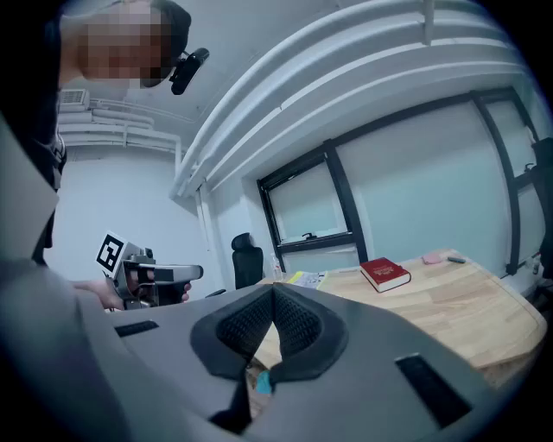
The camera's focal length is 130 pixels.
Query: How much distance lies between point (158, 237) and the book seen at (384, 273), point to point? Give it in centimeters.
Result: 224.0 cm
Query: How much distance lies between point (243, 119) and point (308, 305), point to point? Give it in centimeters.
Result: 116.3 cm
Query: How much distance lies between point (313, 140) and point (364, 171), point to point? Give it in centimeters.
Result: 54.4 cm
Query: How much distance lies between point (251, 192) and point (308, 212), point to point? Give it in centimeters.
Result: 70.7 cm
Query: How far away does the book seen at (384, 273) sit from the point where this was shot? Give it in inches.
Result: 19.9 in
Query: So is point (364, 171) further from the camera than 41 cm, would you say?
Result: yes
